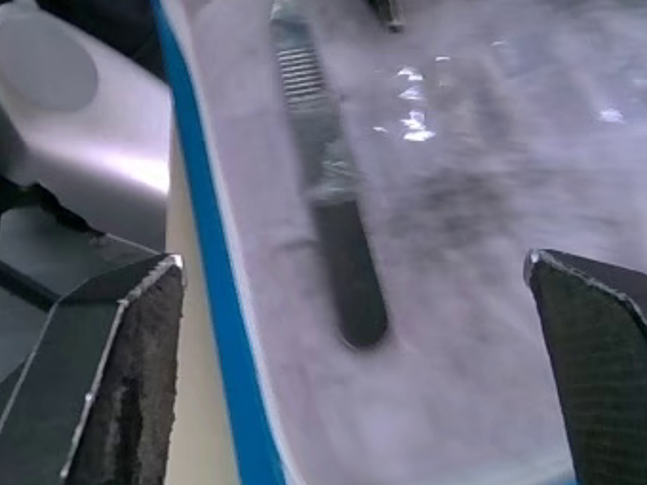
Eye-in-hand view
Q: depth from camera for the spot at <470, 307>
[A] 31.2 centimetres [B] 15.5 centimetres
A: B
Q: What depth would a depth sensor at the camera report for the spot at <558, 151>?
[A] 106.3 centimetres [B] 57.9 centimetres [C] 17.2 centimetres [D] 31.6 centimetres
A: C
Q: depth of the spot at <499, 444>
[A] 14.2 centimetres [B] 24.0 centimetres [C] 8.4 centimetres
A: A
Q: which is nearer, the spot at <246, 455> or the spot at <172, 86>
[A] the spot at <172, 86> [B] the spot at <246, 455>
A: B
